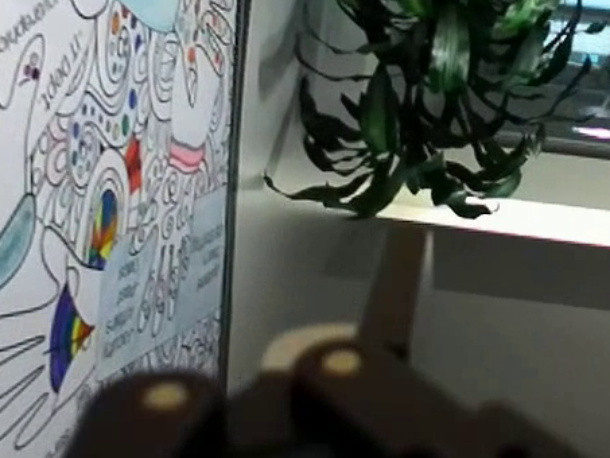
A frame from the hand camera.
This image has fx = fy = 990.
Operator: How far into the scene is the surface at (300,306), counting from the camera?
Robot: 314 centimetres
Operator: How far into the scene is the surface at (597,97), counting from the camera?
Robot: 568 centimetres
Operator: How far into the scene is the surface at (216,23), counting from the camera?
Robot: 202 centimetres
Operator: How far into the scene is the surface at (471,292), counting from the camera?
Robot: 442 centimetres
